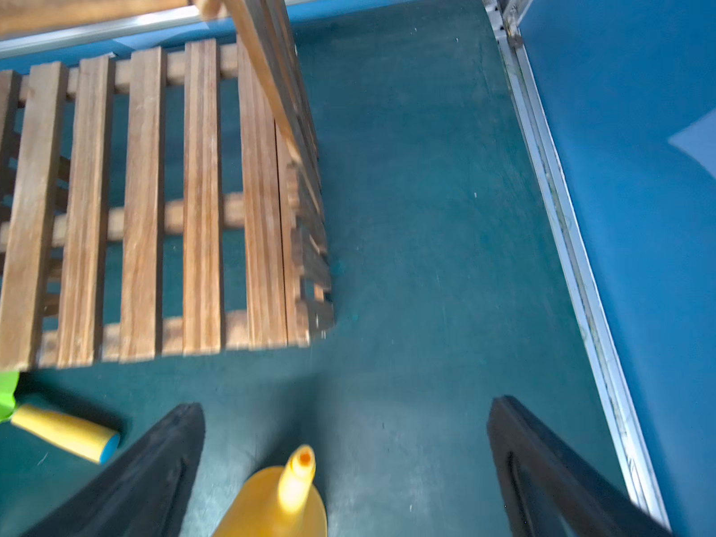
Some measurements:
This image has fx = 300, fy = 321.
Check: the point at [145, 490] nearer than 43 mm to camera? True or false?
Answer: false
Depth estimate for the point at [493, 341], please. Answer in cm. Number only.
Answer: 33.1
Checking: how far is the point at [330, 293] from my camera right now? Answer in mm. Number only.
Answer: 333
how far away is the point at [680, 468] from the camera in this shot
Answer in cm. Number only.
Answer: 33.2
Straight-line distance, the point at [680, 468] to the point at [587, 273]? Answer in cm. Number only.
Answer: 18.8
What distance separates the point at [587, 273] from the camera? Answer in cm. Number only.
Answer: 37.6
